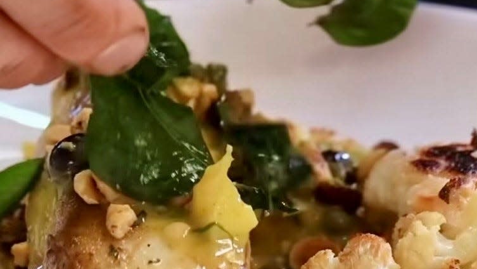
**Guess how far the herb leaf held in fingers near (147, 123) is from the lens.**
Roughly 35.9 cm from the viewpoint.

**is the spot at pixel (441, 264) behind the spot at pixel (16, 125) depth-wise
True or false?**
false

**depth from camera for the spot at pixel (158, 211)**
It's roughly 35.2 cm from the lens.

